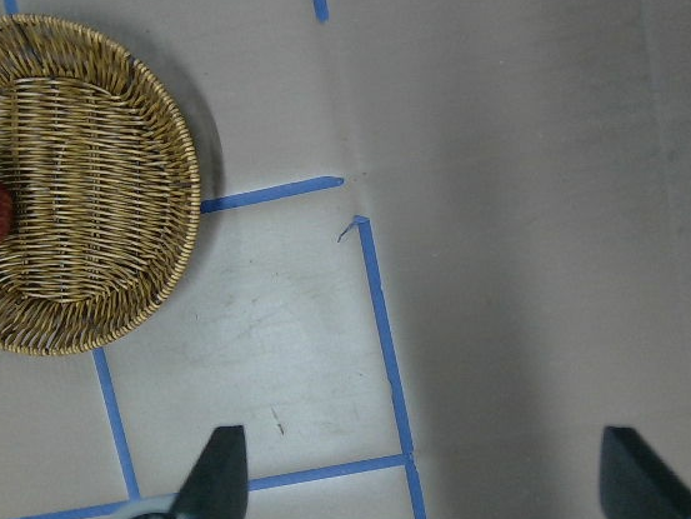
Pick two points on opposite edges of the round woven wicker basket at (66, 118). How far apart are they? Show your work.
Real span ~ 24.1 cm
Opposite edges: (79, 25), (79, 352)
Span in the image = 352 - 25 = 327 px
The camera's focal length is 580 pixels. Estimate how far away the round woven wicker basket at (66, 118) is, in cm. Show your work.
Distance = focal length * real span / span in the image = 580 * 24.1 / 327 = 42.7 cm
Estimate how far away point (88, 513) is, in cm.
50.3
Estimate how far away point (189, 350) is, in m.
0.48
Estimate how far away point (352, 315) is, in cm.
47.3
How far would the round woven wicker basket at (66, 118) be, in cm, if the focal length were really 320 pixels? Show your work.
Distance = focal length * real span / span in the image = 320 * 24.1 / 327 = 23.6 cm
